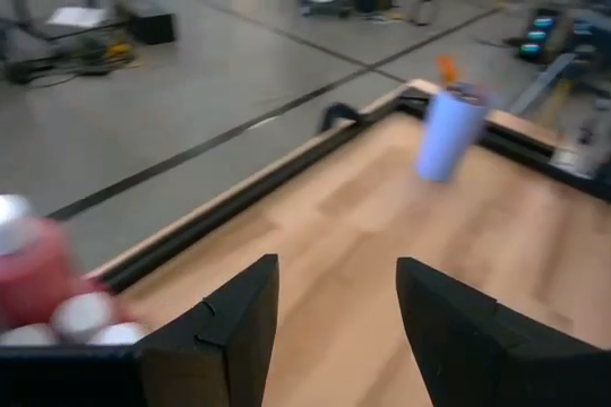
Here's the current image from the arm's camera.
Q1. To get the pink paint bottle located at <11, 260> more centred, should the arm rotate the camera a bit left?
A1. yes

Q2. To slide the pink paint bottle located at <11, 260> away from the centre of the photo, which side of it should I push, left or right?
A2. right

